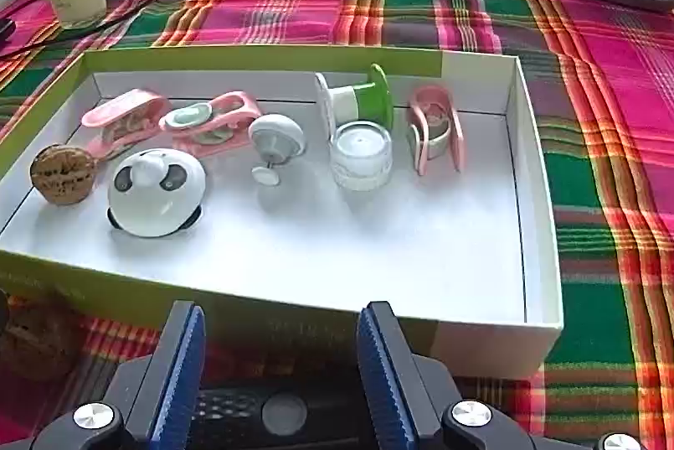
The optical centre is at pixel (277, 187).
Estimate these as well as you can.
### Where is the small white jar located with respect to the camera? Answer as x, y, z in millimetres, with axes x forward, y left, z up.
(215, -36, 15)

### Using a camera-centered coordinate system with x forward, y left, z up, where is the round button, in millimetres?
(136, -3, -64)

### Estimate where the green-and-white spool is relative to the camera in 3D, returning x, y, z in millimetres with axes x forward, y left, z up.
(231, -39, 38)

